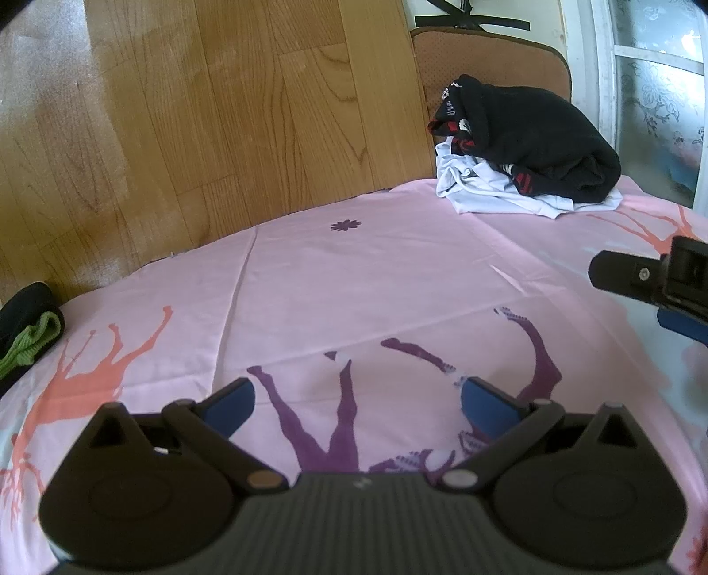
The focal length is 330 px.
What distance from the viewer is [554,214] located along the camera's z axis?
291 millimetres

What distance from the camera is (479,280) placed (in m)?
0.23

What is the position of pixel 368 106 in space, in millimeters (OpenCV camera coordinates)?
(12, -266, 389)

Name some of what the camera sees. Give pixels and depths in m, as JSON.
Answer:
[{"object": "pink sheet", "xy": [363, 282], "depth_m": 0.257}, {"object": "wood-grain board", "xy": [220, 110], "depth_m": 0.339}]

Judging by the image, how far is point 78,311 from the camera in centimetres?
32.6

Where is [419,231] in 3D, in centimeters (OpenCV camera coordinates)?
(5.8, -7.1, 31.6)

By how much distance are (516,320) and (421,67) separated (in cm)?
38.2

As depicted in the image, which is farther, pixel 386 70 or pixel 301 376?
pixel 386 70

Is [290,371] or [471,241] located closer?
[290,371]

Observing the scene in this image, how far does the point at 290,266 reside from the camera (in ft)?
1.00

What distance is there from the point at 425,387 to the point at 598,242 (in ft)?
0.75

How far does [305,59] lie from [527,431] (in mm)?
446

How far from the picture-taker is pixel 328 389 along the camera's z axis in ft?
0.58

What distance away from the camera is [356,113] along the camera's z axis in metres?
0.39

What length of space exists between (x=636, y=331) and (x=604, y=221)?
0.581 ft

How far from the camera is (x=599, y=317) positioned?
0.584 ft

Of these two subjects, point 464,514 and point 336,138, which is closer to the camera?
point 464,514

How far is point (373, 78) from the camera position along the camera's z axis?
36.7cm
